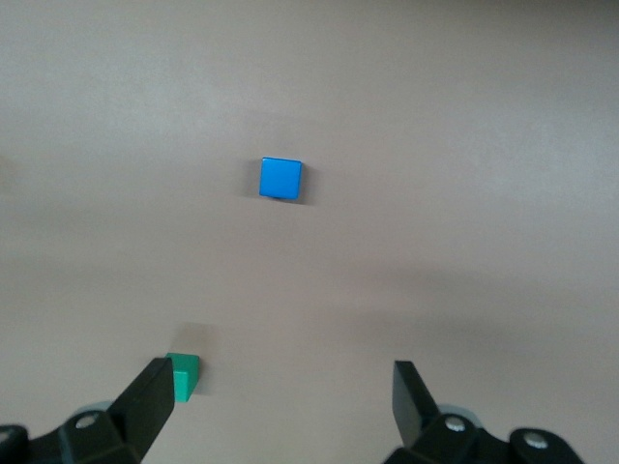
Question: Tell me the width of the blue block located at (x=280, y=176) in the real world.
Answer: 0.050 m

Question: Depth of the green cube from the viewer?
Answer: 0.553 m

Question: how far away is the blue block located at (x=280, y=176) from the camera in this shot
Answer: 0.483 m

